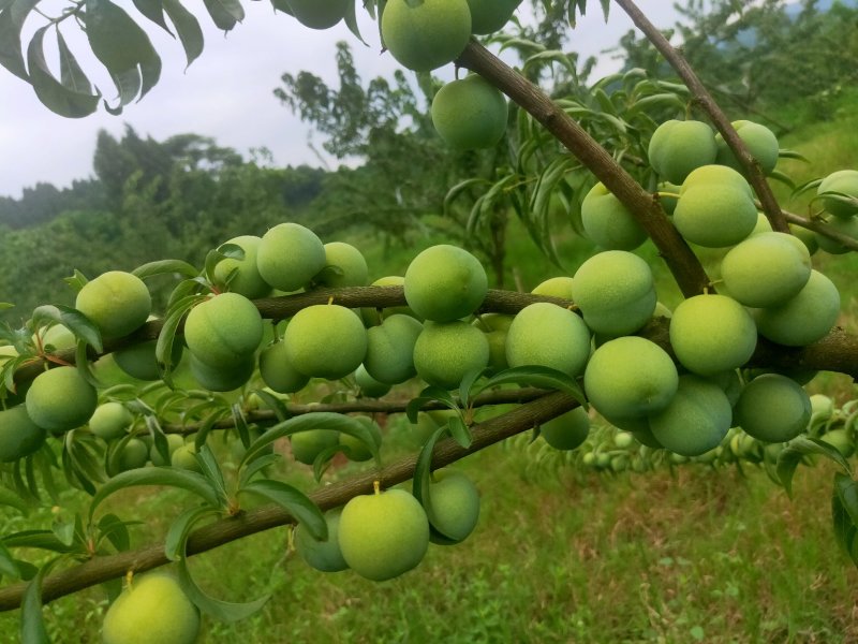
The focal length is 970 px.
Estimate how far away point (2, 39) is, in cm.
50.1
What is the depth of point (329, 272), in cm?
55.1
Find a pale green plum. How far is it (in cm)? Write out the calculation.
Position in the image: (383, 533)
Edges: (346, 562), (419, 505)
Size in the image = √((419 - 346)² + (562 - 505)²) = 93 px
Physical size ≈ 4.5 cm
Depth = focal length · physical size / size in the image = 970 · 4.5 / 93 = 46.9 cm
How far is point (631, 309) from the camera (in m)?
0.480
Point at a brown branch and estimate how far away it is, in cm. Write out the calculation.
Position in the image: (360, 407)
Edges: (161, 426), (544, 391)
Size in the image = √((544 - 161)² + (426 - 391)²) = 385 px
Physical size ≈ 25.7 cm
Depth = focal length · physical size / size in the image = 970 · 25.7 / 385 = 64.8 cm
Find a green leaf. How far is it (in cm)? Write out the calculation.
Position in the image: (159, 480)
Edges: (99, 488), (217, 489)
Size in the image = √((217 - 99)² + (489 - 488)²) = 118 px
Physical size ≈ 5.6 cm
Depth = focal length · physical size / size in the image = 970 · 5.6 / 118 = 46.0 cm
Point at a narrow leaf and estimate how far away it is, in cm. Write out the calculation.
Position in the image: (216, 603)
Edges: (179, 582), (250, 615)
Size in the image = √((250 - 179)² + (615 - 582)²) = 78 px
Physical size ≈ 3.7 cm
Depth = focal length · physical size / size in the image = 970 · 3.7 / 78 = 46.0 cm
